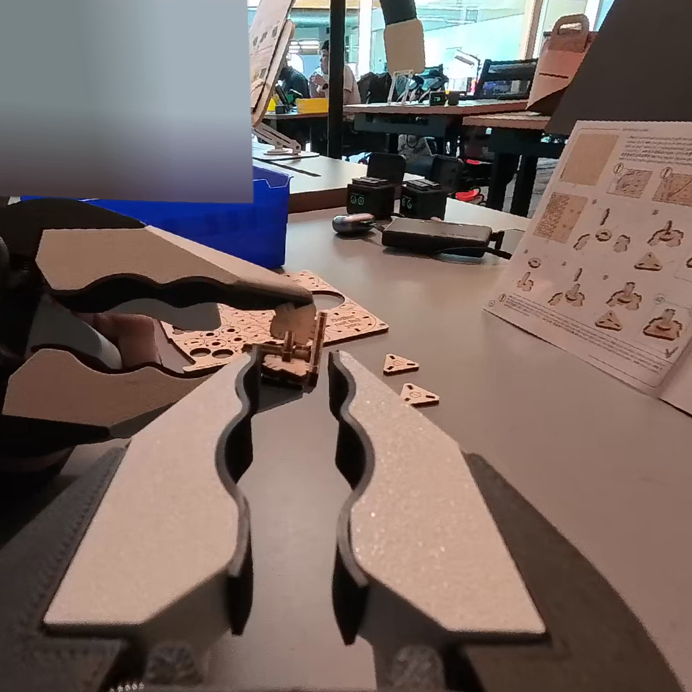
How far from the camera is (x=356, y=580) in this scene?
6.8cm

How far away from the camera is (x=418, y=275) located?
0.579 metres

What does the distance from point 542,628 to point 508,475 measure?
22.4 cm

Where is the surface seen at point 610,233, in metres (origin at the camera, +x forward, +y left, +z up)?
(0.405, -0.199, 0.082)

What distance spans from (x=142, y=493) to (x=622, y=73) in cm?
50.2

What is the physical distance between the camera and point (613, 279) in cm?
39.4

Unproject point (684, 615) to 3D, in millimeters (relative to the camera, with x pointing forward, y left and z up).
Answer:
(201, -137, -112)

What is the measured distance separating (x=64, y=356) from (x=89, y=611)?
0.389ft

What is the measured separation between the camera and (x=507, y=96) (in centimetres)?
325.8

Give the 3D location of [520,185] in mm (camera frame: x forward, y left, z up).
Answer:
(2612, -850, 775)

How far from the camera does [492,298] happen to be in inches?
19.00

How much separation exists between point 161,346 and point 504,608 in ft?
1.272

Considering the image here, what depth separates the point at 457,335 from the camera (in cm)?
43.4

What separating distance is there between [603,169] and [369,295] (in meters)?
0.220

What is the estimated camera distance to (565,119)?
475 mm

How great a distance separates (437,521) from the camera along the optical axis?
0.078 metres

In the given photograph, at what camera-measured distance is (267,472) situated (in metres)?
0.270
